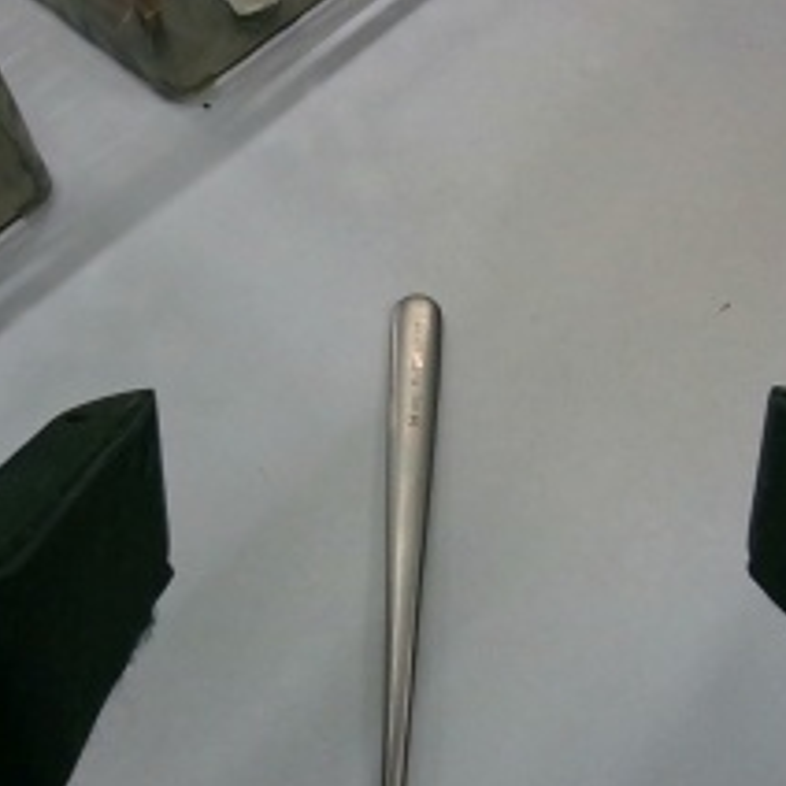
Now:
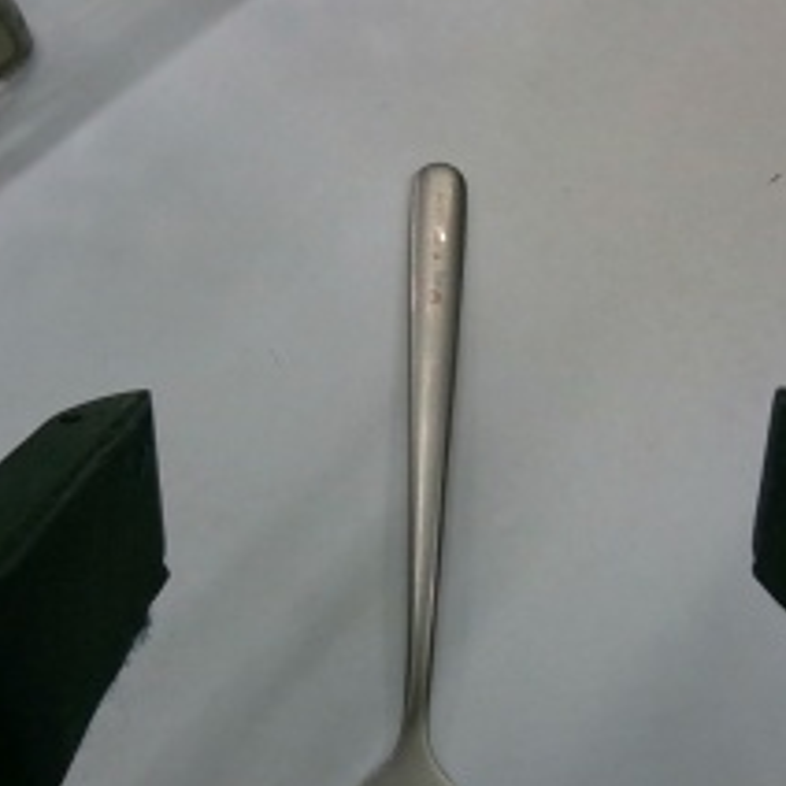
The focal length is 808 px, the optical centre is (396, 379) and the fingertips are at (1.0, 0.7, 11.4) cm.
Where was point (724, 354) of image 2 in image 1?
[681, 470]
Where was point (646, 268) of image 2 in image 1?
[608, 391]
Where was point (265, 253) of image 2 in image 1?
[256, 378]
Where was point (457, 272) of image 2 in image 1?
[433, 397]
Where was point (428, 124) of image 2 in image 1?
[407, 258]
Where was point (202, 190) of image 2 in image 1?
[200, 319]
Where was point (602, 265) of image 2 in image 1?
[567, 388]
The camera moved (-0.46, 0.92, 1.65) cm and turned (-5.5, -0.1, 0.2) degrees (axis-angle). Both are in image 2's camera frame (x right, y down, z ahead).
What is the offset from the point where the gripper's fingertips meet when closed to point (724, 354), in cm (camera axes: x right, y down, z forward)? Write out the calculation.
In image 1: (681, 470)
Lens distortion: small
Without the rotation = (681, 470) rotated by (5.5, 0.1, -0.2) degrees = (681, 391)
Parallax in x = 681 - 724 = -43 px
Pixels from centre = 681 - 396 = 285 px
Depth = (focal length · move right - pixels from centre · move ahead) / parallax = (808 · (-0.46) - 285 · 1.65) / (-43) = (-371.68 - 470.25) / (-43) = -841.93 / (-43) = 19.6 cm
Right of the camera = (x - centre x) · depth / focal length = (724 - 396) · 19.6 / 808 = 8.0 cm
Down from the camera = (y - centre y) · depth / focal length = (354 - 379) · 19.6 / 808 = -0.6 cm
Offset = (right, down, depth) - fingertips = (8.0, -0.6, 19.6) - (1.0, 0.7, 11.4) = (7.0, -1.3, 8.2) cm
Would closing now pinch that exact spot? no
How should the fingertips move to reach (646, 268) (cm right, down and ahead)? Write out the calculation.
In image 1: (608, 391)
Lens distortion: small
Without the rotation = (608, 391) rotated by (5.5, 0.1, -0.2) degrees = (610, 313)
Parallax in y = 313 - 268 = 45 px
Pixels from centre = 313 - 379 = -66 px
Depth = (focal length · move down - pixels from centre · move ahead) / parallax = (808 · 0.92 - (-66) · 1.65) / 45 = (743.36 - (-108.9)) / 45 = 852.26 / 45 = 18.9 cm
Right of the camera = (x - centre x) · depth / focal length = (646 - 396) · 18.9 / 808 = 5.8 cm
Down from the camera = (y - centre y) · depth / focal length = (268 - 379) · 18.9 / 808 = -2.6 cm
Offset = (right, down, depth) - fingertips = (5.8, -2.6, 18.9) - (1.0, 0.7, 11.4) = (4.8, -3.3, 7.5) cm
Would closing now pinch that exact spot? no
